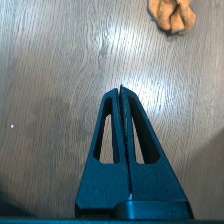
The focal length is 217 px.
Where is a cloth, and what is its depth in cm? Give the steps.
Pixel: (171, 9)
Edge pixels: (147, 8), (191, 8)
Apparent span = 191 - 147 = 44 px
Physical span ≈ 11.1 cm
Depth = focal length * physical span / apparent span = 217 * 11.1 / 44 = 54.7 cm
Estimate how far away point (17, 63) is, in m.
0.573
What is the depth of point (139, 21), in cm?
57.4
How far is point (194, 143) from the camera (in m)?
0.575
